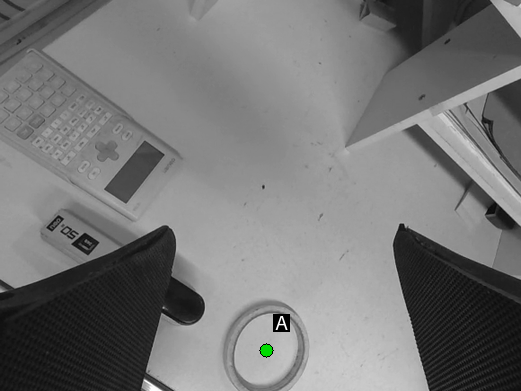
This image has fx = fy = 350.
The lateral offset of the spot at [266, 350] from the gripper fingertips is 0.8 in left.
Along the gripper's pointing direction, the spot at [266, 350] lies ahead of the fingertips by 1.1 in.
